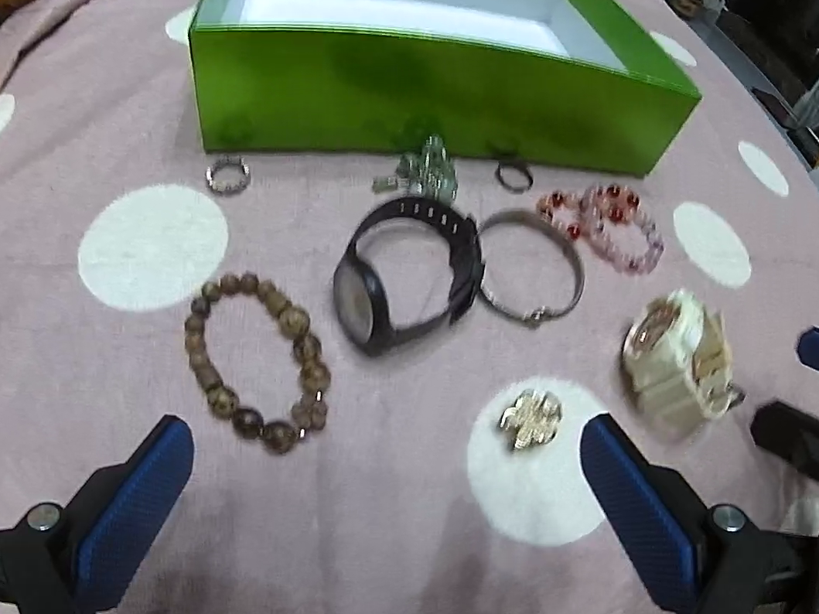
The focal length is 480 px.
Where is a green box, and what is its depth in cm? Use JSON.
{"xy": [336, 34], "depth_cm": 17.9}
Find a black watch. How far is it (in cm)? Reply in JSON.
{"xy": [361, 303], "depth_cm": 17.0}
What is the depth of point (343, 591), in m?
0.14
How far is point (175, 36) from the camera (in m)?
0.28
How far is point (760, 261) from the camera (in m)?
0.27
